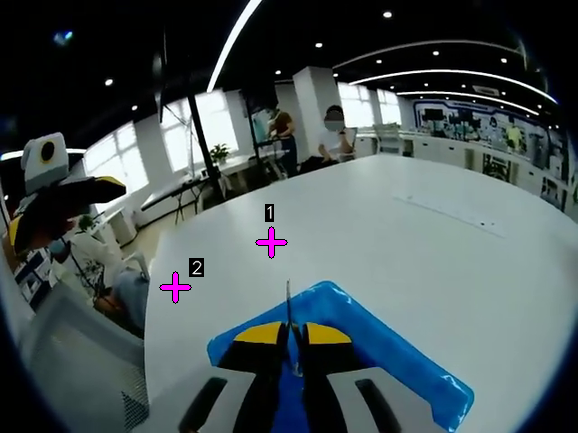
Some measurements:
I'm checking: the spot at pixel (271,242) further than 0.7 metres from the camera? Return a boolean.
false
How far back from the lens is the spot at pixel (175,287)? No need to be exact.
0.28 metres
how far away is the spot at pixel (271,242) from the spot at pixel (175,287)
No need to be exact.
0.20 metres
